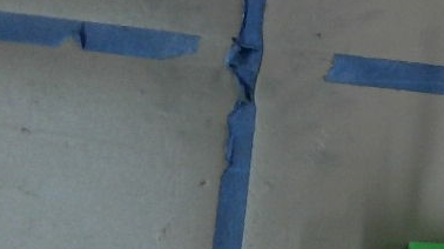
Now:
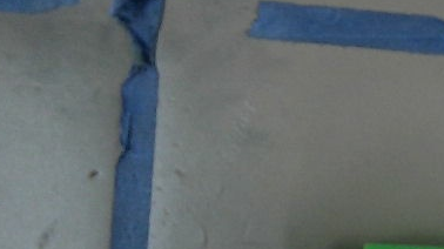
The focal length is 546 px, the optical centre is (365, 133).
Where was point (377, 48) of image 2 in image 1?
[423, 92]
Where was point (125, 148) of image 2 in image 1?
[228, 163]
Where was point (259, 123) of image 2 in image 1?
[331, 147]
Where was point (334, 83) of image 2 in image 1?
[389, 118]
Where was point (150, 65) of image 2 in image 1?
[250, 101]
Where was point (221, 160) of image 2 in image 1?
[301, 174]
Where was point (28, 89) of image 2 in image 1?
[155, 117]
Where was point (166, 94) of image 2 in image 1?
[261, 123]
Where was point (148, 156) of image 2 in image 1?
[245, 170]
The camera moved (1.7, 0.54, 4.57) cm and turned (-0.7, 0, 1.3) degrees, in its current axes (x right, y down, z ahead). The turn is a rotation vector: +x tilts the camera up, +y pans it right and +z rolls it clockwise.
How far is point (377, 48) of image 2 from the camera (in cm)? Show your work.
In image 1: (423, 92)
Lens distortion: small
Corrected for the turn = (423, 92) rotated by (0.7, 0, -1.3) degrees = (422, 84)
Disparity in x = 422 - 377 = 45 px
Pixels from centre = 422 - 365 = 57 px
Depth = (focal length * move right - pixels from centre * move ahead) / disparity = (546 * 1.7 - 57 * 4.57) / 45 = (928.2 - 260.49) / 45 = 667.71 / 45 = 14.8 cm
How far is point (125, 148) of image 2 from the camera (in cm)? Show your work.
In image 1: (228, 163)
Lens distortion: small
Corrected for the turn = (228, 163) rotated by (0.7, 0, -1.3) degrees = (229, 159)
Disparity in x = 229 - 125 = 104 px
Pixels from centre = 229 - 365 = -136 px
Depth = (focal length * move right - pixels from centre * move ahead) / disparity = (546 * 1.7 - (-136) * 4.57) / 104 = (928.2 - (-621.52)) / 104 = 1549.72 / 104 = 14.9 cm
